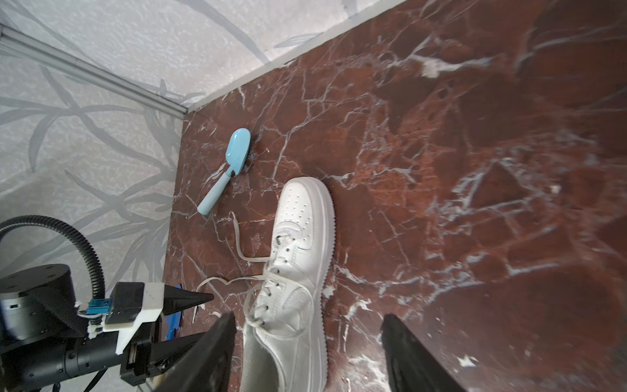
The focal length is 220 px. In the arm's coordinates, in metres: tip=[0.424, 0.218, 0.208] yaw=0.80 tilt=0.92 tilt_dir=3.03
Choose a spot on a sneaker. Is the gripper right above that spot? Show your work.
Sneaker: at (298, 271)
Where the gripper would land: (413, 276)
Offset right in the image ≈ -0.112 m
Offset up in the image ≈ 0.004 m
Image right, in the arm's axes = (cos(yaw), sin(yaw)) = (cos(0.80), sin(0.80)) = (0.697, 0.717)
Image up, in the arm's axes = (-sin(yaw), cos(yaw)) = (-0.717, 0.697)
Move = offset right * image right + offset up * image up = -0.112 * (0.697, 0.717) + 0.004 * (-0.717, 0.697) = (-0.081, -0.078) m
Target = tip + move = (0.424, 0.218) + (-0.081, -0.078) = (0.343, 0.140) m
Distance to move = sqrt((-0.081)^2 + (-0.078)^2) = 0.112 m
Lined up (within 0.02 m)? 0.112 >= 0.02, so no
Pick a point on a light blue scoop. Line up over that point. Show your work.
Light blue scoop: at (234, 159)
Where the gripper would land: (413, 276)
Offset right in the image ≈ -0.327 m
Offset up in the image ≈ 0.202 m
Image right, in the arm's axes = (cos(yaw), sin(yaw)) = (cos(0.80), sin(0.80)) = (0.697, 0.717)
Image up, in the arm's axes = (-sin(yaw), cos(yaw)) = (-0.717, 0.697)
Move = offset right * image right + offset up * image up = -0.327 * (0.697, 0.717) + 0.202 * (-0.717, 0.697) = (-0.373, -0.094) m
Target = tip + move = (0.424, 0.218) + (-0.373, -0.094) = (0.051, 0.124) m
Distance to move = sqrt((-0.373)^2 + (-0.094)^2) = 0.385 m
Lined up already (within 0.02 m)? 0.385 >= 0.02, so no
